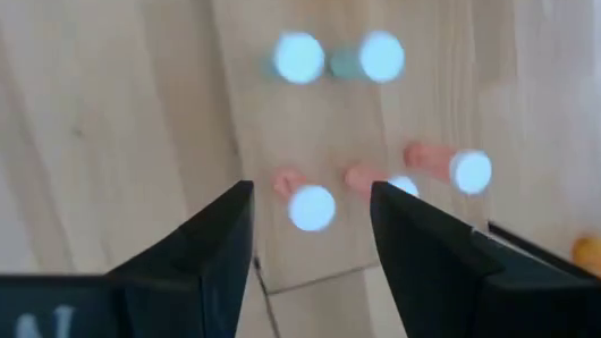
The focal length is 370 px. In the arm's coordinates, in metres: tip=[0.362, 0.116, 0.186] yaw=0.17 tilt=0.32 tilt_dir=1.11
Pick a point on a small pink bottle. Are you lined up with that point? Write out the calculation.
Small pink bottle: pixel (462, 168)
Spot straight below the gripper: (251, 138)
Offset right in the picture ≈ 0.124 m
Offset up in the picture ≈ -0.015 m
Picture right, in the arm's axes = (cos(yaw), sin(yaw)) = (cos(0.17), sin(0.17)) = (0.986, 0.169)
Picture up, in the arm's axes = (-sin(yaw), cos(yaw)) = (-0.169, 0.986)
Move = offset right × picture right + offset up × picture up = 0.124 × (0.986, 0.169) + (-0.015) × (-0.169, 0.986) = (0.125, 0.006) m
Target = tip + move = (0.362, 0.116) + (0.125, 0.006) = (0.487, 0.122) m
Distance to move = √(0.125² + 0.006²) = 0.125 m
Lined up (within 0.02 m)? 0.125 ≥ 0.02, so no
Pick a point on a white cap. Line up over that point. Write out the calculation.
White cap: pixel (313, 208)
Spot straight below the gripper: (251, 138)
Offset right in the picture ≈ 0.029 m
Offset up in the picture ≈ -0.034 m
Picture right, in the arm's axes = (cos(yaw), sin(yaw)) = (cos(0.17), sin(0.17)) = (0.986, 0.169)
Picture up, in the arm's axes = (-sin(yaw), cos(yaw)) = (-0.169, 0.986)
Move = offset right × picture right + offset up × picture up = 0.029 × (0.986, 0.169) + (-0.034) × (-0.169, 0.986) = (0.034, -0.029) m
Target = tip + move = (0.362, 0.116) + (0.034, -0.029) = (0.396, 0.087) m
Distance to move = √(0.034² + (-0.029)²) = 0.045 m
Lined up before the move (within 0.02 m)? 0.045 ≥ 0.02, so no
